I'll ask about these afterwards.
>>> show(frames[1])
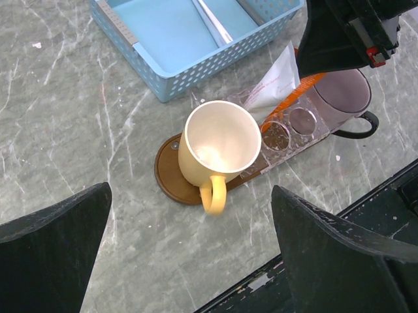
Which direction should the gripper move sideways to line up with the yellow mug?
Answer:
right
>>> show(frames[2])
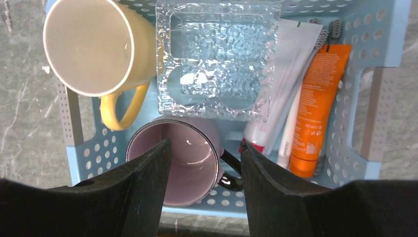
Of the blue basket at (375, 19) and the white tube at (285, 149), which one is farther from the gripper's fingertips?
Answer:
blue basket
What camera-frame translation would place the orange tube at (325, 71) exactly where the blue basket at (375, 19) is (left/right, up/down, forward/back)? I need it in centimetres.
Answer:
1.5 to the right, then 3.3 up, then 4.9 back
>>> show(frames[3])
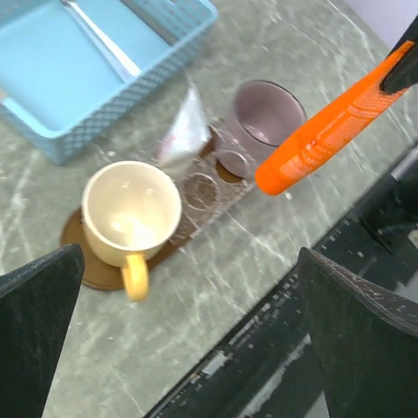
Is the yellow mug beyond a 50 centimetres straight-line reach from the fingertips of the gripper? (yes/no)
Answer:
no
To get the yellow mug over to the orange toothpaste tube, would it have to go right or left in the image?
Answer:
right
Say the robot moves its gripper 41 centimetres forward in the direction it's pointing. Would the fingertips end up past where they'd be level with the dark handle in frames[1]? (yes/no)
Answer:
yes
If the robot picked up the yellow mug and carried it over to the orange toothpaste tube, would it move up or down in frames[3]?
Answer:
up
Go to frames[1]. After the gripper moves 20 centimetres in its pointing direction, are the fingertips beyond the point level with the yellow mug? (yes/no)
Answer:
yes
